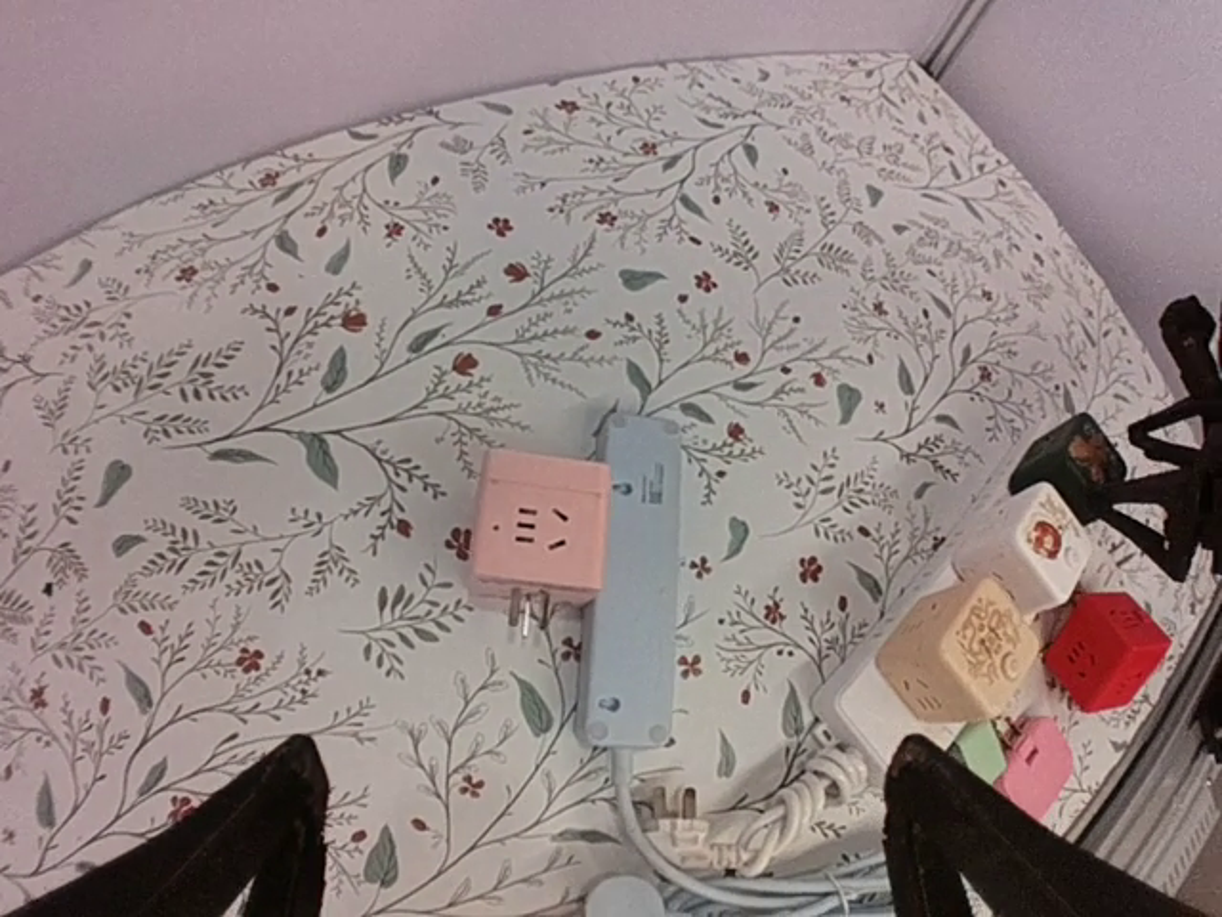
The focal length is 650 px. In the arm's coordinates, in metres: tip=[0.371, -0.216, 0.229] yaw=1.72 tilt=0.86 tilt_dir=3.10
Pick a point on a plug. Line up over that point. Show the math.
Plug: at (541, 520)
Spot straight below the gripper: (509, 734)
Error right in the picture ≈ 0.006 m
Error up in the picture ≈ 0.094 m
Picture right, in the arm's axes = (cos(yaw), sin(yaw)) = (cos(1.72), sin(1.72)) = (-0.149, 0.989)
Picture up, in the arm's axes = (-sin(yaw), cos(yaw)) = (-0.989, -0.149)
Move = error right × picture right + error up × picture up = 0.006 × (-0.149, 0.989) + 0.094 × (-0.989, -0.149) = (-0.094, -0.008) m
Target = tip + move = (0.371, -0.216) + (-0.094, -0.008) = (0.277, -0.224) m
Distance to move = √((-0.094)² + (-0.008)²) = 0.094 m
Lined up before the move (within 0.02 m)? 0.094 ≥ 0.02, so no
